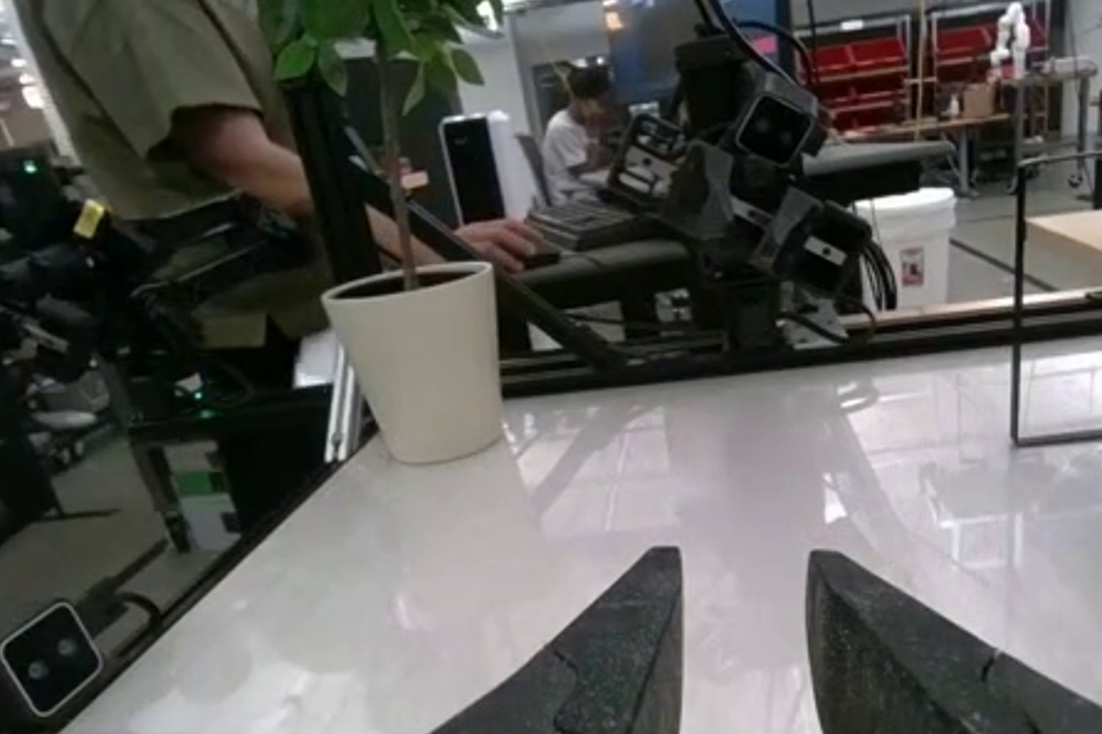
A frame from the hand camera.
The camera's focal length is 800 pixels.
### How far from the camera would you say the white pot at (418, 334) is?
roughly 0.62 m

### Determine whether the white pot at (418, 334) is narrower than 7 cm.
nope

